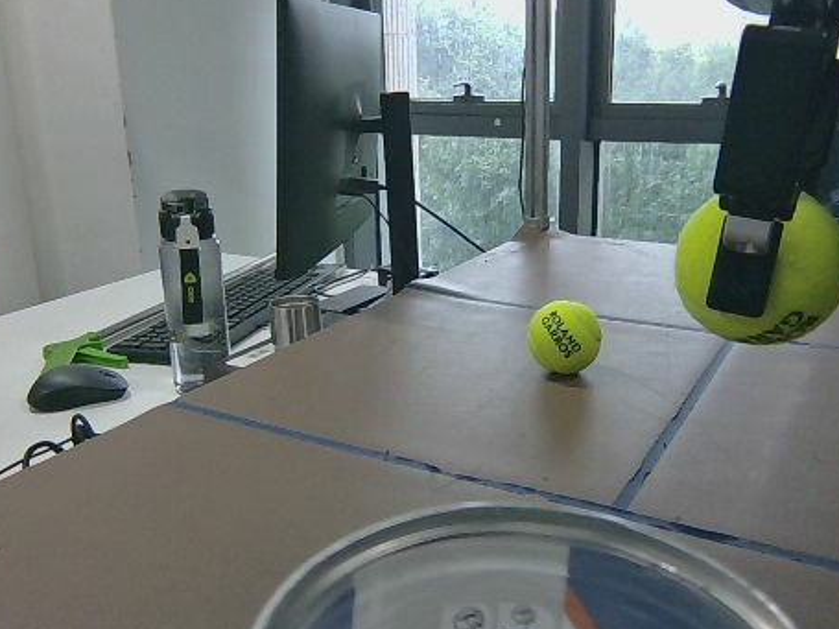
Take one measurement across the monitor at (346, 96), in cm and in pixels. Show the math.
Physical span ≈ 30.6 cm
Edges: (346, 8), (346, 240)
Apparent span = 240 − 8 = 232 px
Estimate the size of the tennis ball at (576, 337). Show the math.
Physical span ≈ 6.6 cm
Edges: (528, 337), (602, 337)
Apparent span = 602 − 528 = 74 px
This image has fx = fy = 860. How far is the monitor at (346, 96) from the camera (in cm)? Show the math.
Distance = focal length × physical span ÷ apparent span = 860 × 30.6 ÷ 232 = 113.4 cm
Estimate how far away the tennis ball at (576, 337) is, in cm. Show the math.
Distance = focal length × physical span ÷ apparent span = 860 × 6.6 ÷ 74 = 76.7 cm
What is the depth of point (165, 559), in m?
0.509
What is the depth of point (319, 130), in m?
1.055
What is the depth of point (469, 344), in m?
0.882
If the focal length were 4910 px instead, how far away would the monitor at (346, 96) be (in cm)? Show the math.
Distance = focal length × physical span ÷ apparent span = 4910 × 30.6 ÷ 232 = 647.6 cm
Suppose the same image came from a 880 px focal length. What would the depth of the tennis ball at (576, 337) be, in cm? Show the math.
Distance = focal length × physical span ÷ apparent span = 880 × 6.6 ÷ 74 = 78.5 cm
